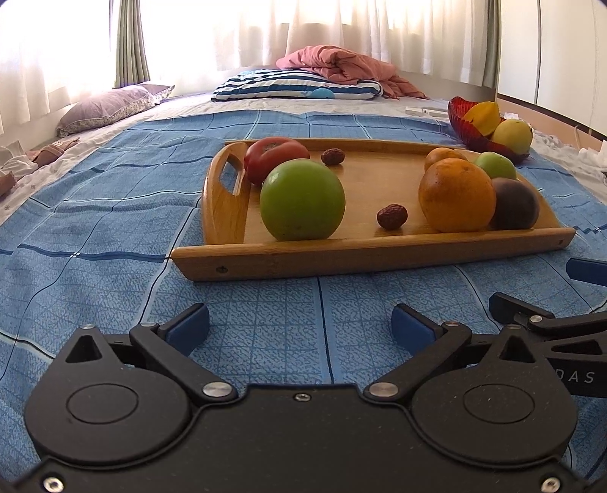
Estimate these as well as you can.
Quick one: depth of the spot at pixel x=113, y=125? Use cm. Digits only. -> 89.9
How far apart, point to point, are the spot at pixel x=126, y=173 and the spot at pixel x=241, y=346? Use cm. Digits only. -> 34.1
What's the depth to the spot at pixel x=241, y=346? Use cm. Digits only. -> 13.8
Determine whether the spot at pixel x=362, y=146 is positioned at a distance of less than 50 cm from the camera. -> yes
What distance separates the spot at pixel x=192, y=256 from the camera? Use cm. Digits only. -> 16.6
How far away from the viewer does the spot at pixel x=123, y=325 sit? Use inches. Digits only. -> 5.5
